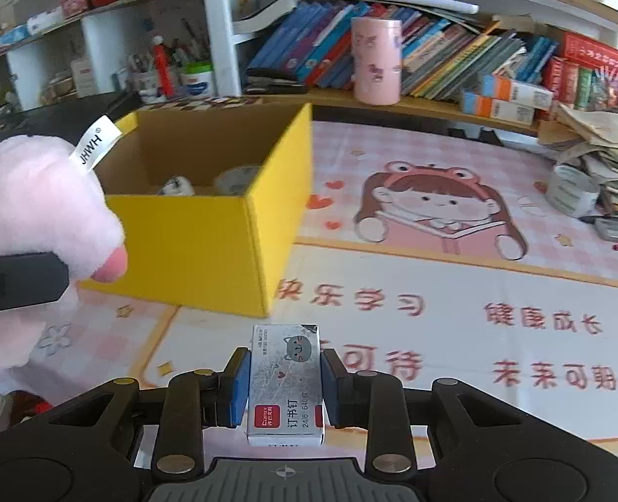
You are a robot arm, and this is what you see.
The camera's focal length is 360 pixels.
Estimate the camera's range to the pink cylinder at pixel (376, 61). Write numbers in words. Fifty-six centimetres
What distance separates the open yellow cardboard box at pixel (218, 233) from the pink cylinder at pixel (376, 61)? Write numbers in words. Forty-eight centimetres
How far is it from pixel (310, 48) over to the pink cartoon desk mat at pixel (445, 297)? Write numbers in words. Fifty-seven centimetres
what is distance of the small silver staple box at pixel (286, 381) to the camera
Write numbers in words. Twelve centimetres
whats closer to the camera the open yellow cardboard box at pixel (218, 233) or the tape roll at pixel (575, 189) The open yellow cardboard box
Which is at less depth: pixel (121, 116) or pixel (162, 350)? Pixel (162, 350)
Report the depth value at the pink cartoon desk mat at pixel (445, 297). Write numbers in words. Thirty-one centimetres
